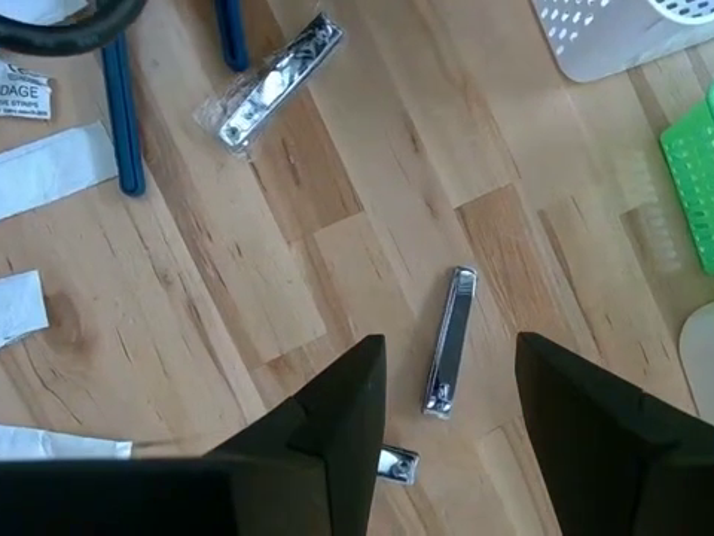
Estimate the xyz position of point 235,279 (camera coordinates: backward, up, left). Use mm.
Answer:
(-248, -5, 59)

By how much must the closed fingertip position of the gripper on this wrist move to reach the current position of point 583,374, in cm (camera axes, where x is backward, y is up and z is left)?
(2.9, 0.0, -1.6)

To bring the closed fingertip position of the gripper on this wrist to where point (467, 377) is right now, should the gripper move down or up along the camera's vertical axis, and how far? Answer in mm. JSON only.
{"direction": "down", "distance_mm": 40}

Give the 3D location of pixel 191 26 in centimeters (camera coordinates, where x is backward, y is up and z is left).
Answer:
(-25.0, 12.1, 8.2)

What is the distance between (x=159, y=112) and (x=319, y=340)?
0.14 m

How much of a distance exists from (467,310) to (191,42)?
194mm

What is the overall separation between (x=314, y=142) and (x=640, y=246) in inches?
7.66

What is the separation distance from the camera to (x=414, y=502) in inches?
9.89

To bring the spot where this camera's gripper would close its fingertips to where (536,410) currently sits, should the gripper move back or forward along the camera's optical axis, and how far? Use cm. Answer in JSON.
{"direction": "back", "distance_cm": 1.8}

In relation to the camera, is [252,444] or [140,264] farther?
[140,264]

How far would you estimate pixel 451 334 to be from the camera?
24.8 cm

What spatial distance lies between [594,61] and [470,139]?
0.07m

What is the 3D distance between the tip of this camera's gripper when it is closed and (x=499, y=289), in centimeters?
16.1

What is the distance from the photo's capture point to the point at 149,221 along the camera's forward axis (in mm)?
246

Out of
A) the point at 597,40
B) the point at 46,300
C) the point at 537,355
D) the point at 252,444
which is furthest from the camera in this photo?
the point at 46,300

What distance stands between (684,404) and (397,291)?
0.609 ft

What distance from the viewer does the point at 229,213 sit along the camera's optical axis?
0.25 m

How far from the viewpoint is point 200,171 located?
0.25 meters

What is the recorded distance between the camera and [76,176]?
24.3 cm

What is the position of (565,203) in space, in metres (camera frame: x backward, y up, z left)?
(-0.263, 0.037, -0.119)

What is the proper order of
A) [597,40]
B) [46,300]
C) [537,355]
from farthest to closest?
[46,300]
[597,40]
[537,355]

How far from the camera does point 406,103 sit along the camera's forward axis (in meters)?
0.26

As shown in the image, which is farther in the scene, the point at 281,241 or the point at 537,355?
the point at 281,241

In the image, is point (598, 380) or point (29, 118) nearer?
point (598, 380)

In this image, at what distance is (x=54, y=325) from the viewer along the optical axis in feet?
0.79

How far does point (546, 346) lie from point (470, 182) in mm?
180

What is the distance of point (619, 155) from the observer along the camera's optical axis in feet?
0.88
